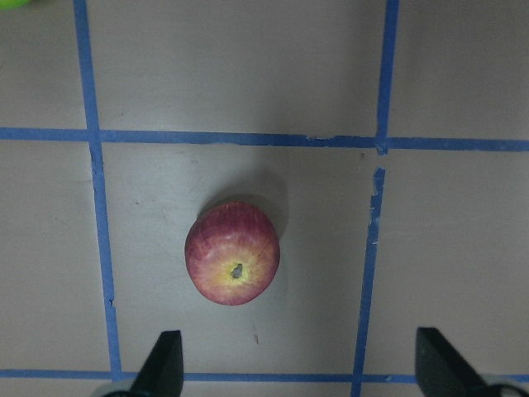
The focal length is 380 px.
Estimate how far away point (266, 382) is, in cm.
39.1
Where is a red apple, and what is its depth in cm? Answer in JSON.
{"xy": [232, 244], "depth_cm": 27.8}
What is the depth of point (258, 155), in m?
0.321
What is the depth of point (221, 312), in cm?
36.6
